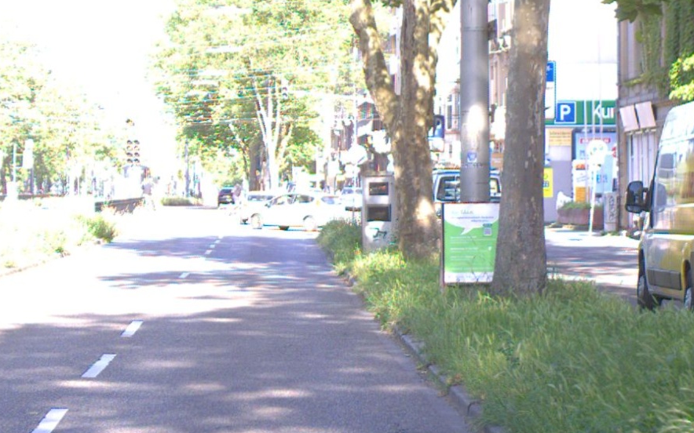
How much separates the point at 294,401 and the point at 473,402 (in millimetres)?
1314

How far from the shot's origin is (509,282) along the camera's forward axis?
94.9ft

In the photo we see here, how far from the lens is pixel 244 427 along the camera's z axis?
1689 centimetres

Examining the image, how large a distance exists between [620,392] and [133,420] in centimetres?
410

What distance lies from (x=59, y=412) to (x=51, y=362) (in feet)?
16.1

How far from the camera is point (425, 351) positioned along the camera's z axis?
2504 centimetres

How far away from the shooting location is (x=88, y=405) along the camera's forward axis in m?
18.4

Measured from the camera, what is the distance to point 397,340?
2667 cm

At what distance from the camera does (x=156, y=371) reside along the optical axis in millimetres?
21850

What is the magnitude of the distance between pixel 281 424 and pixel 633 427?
538 cm

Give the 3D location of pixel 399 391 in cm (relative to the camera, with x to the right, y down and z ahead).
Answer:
(40, 131, 2044)

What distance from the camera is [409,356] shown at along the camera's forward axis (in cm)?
2432

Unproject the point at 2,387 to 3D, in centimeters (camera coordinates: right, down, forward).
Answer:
(-255, 126, 1989)

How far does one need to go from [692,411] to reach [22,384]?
311 inches

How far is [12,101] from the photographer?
54.7m

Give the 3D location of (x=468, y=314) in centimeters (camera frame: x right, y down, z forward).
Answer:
(118, 94, 2612)

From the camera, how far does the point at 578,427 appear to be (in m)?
13.9

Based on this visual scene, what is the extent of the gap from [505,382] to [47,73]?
124 feet
